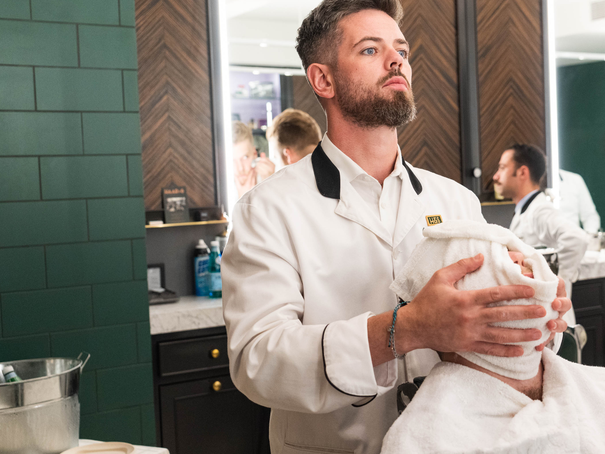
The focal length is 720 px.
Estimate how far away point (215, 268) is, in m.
3.19
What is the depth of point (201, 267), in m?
3.29
